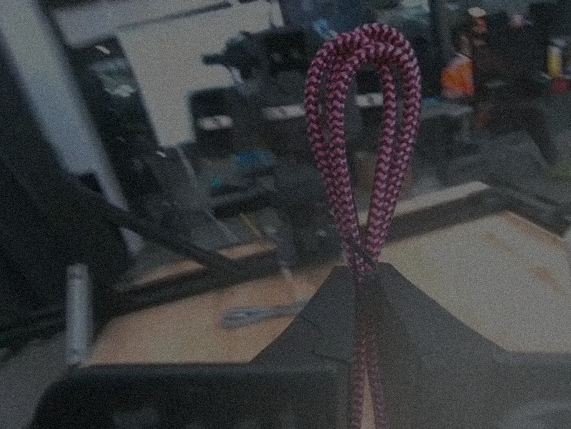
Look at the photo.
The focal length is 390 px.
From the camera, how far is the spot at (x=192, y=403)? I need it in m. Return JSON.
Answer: {"value_m": 0.036}
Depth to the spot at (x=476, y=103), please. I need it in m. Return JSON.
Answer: {"value_m": 2.146}
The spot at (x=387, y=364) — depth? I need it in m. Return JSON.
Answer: {"value_m": 0.074}
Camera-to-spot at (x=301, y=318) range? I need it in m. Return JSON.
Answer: {"value_m": 0.073}
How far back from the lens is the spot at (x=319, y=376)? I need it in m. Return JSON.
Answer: {"value_m": 0.034}
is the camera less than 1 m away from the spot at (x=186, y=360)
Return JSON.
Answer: {"value": true}
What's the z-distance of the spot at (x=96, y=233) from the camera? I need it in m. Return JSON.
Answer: {"value_m": 0.667}
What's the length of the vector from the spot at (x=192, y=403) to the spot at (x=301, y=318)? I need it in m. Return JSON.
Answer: {"value_m": 0.038}
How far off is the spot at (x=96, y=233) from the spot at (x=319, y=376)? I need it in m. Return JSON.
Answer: {"value_m": 0.706}
